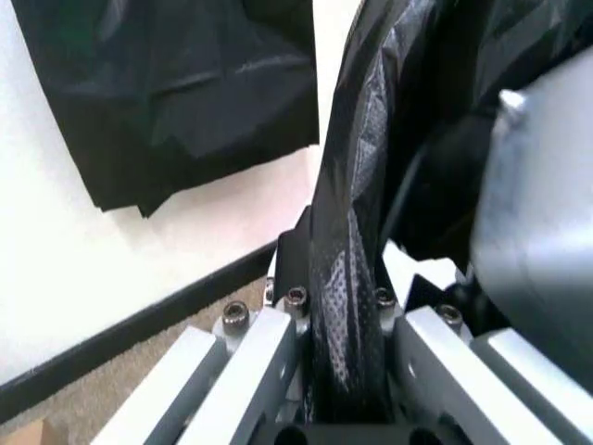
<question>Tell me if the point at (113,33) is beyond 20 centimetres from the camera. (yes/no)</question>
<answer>yes</answer>
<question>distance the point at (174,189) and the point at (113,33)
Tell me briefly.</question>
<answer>Roughly 15.8 centimetres in a straight line.</answer>
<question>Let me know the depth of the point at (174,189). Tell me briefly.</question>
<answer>41.6 centimetres, roughly.</answer>
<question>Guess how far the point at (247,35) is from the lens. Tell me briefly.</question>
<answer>Depth: 37.3 centimetres.</answer>
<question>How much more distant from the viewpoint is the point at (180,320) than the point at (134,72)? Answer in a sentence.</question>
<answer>It's 24.3 centimetres deeper.</answer>
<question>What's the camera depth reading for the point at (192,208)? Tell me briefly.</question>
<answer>Roughly 49.8 centimetres from the viewpoint.</answer>
